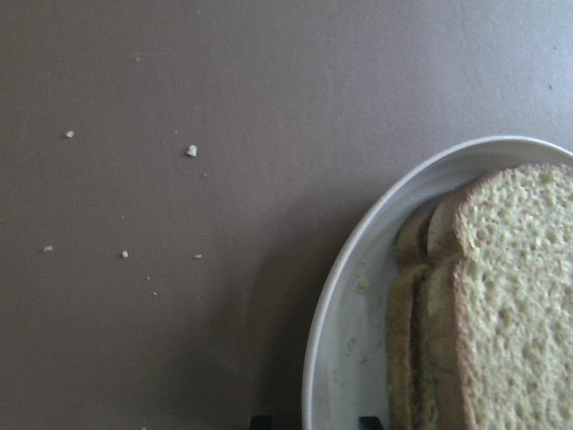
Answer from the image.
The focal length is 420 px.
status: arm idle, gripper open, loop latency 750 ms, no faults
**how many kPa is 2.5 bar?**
2.5 bar is 250 kPa.

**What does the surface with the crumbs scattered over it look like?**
It's a smooth, plain, brownish-grey surface.

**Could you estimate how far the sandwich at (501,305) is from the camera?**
5.7 in

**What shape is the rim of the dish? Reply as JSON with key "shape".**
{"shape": "round"}

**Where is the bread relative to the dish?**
The bread is in the dish.

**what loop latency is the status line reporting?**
The reported loop latency is 750 ms.

